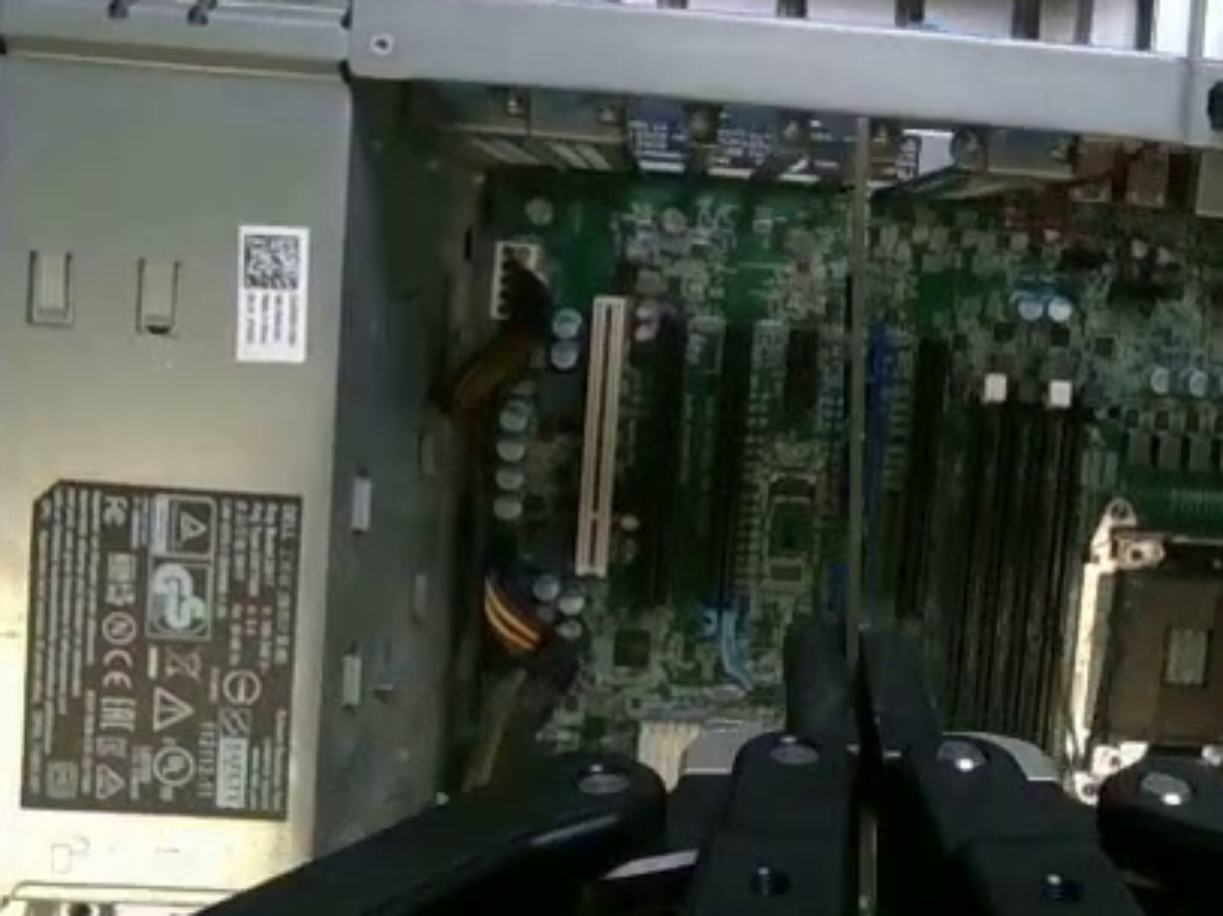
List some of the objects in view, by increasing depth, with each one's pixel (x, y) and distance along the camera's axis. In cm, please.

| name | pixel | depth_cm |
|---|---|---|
| black plastic part | [736, 351] | 37.2 |
| black plastic part | [802, 360] | 37.4 |
| black plastic part | [661, 459] | 37.6 |

